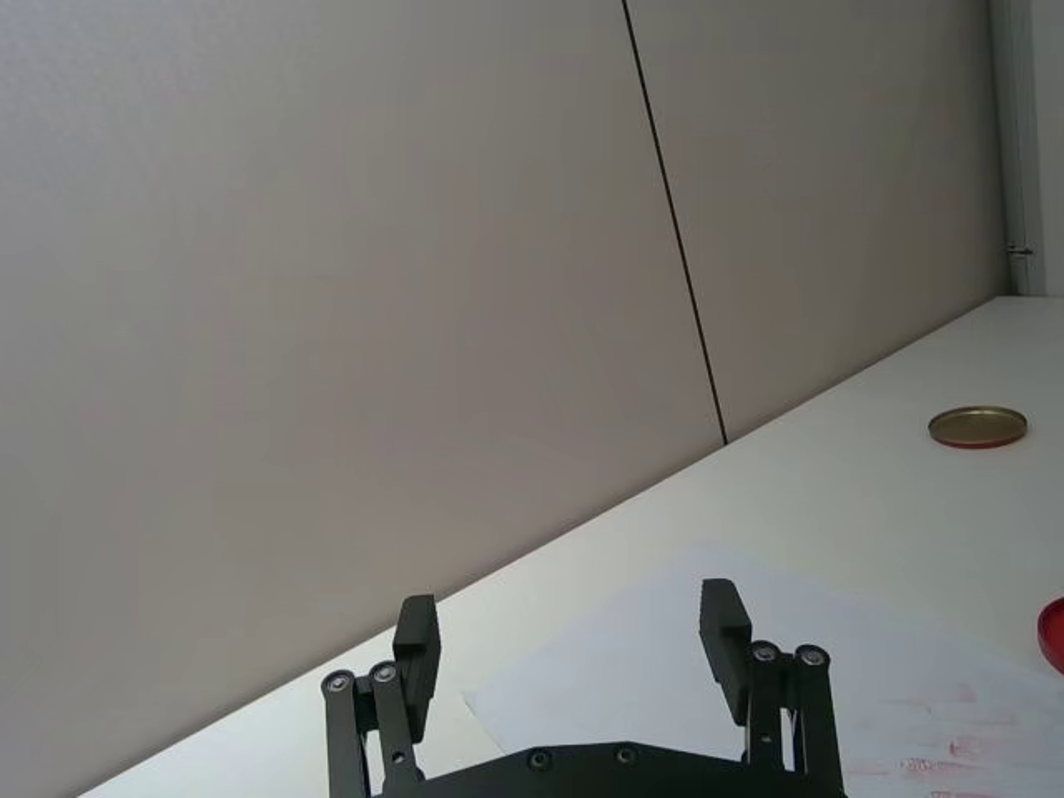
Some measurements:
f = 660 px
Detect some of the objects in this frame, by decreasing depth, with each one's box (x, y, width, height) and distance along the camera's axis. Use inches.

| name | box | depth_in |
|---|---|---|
| gold jar lid | [928, 406, 99, 43] | 21.0 |
| white paper sheet | [466, 545, 598, 253] | 12.0 |

